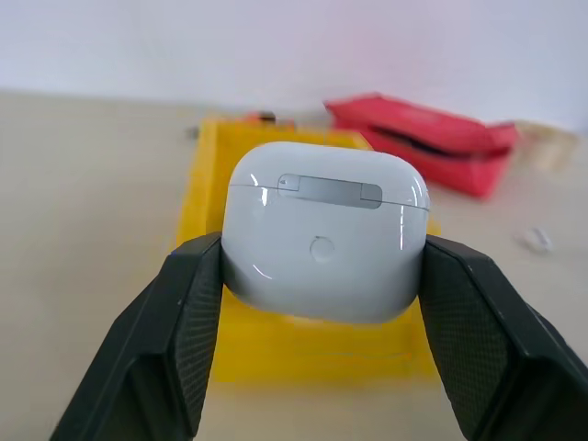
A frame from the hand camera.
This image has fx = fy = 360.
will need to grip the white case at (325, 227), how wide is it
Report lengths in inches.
2.0 inches
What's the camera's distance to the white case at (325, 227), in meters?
0.087 meters
